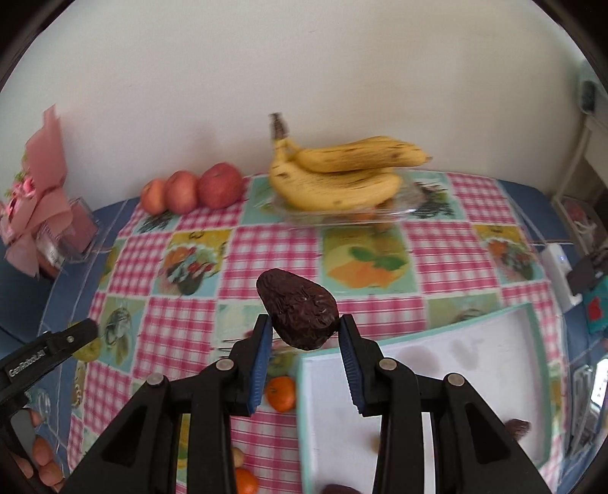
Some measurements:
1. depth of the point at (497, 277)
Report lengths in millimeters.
229mm
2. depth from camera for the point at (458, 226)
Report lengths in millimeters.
294mm
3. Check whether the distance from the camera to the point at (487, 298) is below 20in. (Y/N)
Y
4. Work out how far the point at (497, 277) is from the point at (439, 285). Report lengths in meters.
0.098m
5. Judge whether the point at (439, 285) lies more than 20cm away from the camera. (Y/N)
Y
